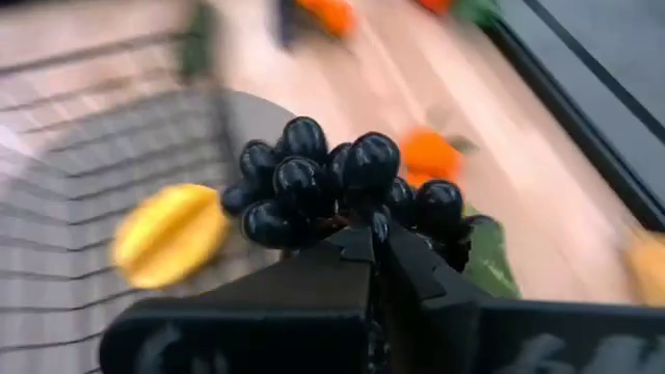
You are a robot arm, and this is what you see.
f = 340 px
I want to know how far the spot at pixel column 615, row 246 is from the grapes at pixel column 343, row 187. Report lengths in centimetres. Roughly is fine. Approximately 37cm.
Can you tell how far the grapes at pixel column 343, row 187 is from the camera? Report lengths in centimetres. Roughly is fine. About 13cm from the camera.
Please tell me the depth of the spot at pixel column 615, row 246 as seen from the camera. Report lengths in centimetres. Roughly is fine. 34cm or so.
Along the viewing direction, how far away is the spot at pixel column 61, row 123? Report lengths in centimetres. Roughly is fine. Approximately 40cm.
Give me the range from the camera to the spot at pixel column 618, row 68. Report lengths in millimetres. Roughly 1324mm.
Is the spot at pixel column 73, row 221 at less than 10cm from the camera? no
